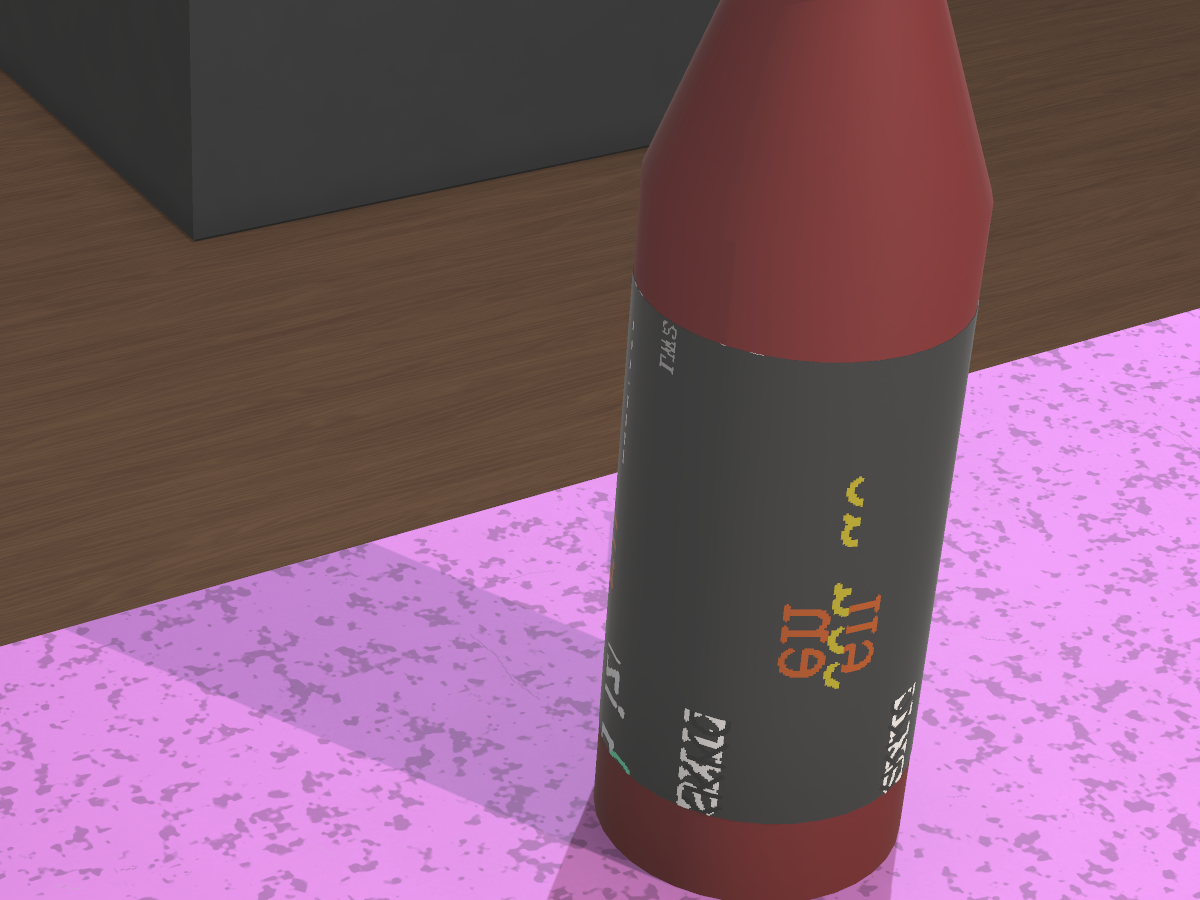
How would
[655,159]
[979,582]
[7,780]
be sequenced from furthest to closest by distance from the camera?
[979,582] → [7,780] → [655,159]

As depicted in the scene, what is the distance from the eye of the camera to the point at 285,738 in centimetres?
41.7

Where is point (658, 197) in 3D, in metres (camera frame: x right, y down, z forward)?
(0.008, -0.034, 0.347)

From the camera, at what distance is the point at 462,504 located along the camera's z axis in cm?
195.5

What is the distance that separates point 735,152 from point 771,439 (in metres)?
0.039

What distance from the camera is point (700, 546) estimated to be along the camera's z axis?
0.361 metres

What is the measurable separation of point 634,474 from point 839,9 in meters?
0.075

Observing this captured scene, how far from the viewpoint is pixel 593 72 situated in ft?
8.109

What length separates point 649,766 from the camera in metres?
0.384

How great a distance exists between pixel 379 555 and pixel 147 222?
1924 mm

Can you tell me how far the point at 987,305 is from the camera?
90.58 inches

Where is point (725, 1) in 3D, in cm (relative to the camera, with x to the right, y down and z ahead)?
(1.6, -5.9, 34.2)

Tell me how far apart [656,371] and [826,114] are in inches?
1.78

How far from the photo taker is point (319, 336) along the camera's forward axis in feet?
7.129

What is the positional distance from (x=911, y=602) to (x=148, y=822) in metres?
0.120

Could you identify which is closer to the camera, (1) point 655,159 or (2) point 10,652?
(1) point 655,159

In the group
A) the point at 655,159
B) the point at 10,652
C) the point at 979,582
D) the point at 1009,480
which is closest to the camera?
the point at 655,159

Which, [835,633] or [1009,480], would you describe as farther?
[1009,480]

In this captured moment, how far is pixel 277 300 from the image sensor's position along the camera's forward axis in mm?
2225

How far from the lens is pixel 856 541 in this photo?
0.358 meters

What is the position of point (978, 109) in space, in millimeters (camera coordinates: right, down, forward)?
(390, -351, 2694)

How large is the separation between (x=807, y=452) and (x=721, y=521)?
0.055 feet
